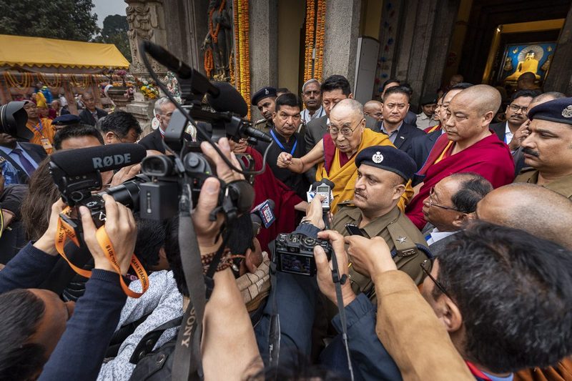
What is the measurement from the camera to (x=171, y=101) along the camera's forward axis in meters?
0.70

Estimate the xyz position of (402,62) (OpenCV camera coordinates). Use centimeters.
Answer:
(285, -314, 648)

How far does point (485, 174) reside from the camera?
6.80ft

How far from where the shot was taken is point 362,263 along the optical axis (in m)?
1.08

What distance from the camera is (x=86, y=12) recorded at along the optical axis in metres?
26.4

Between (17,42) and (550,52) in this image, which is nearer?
(550,52)

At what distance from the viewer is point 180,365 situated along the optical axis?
0.77 metres

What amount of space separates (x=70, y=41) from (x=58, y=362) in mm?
22705

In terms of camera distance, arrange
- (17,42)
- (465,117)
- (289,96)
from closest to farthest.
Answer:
(465,117), (289,96), (17,42)

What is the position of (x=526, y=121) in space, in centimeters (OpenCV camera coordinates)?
(266, -77, 292)

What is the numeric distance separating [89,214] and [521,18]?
439 inches

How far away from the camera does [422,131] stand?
3.40 meters

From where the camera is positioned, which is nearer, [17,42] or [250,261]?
[250,261]

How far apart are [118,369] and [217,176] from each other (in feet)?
2.73

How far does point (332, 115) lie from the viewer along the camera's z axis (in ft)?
7.79

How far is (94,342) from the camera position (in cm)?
76

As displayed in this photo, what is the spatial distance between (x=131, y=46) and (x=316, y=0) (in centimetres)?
556

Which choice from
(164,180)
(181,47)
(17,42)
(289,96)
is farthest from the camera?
(17,42)

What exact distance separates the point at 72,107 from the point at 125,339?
15.0m

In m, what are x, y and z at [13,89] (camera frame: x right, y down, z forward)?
(-11.54, -4.28, 11.21)

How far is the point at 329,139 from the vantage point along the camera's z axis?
2719mm

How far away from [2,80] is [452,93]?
53.3 feet

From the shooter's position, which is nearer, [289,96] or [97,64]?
[289,96]
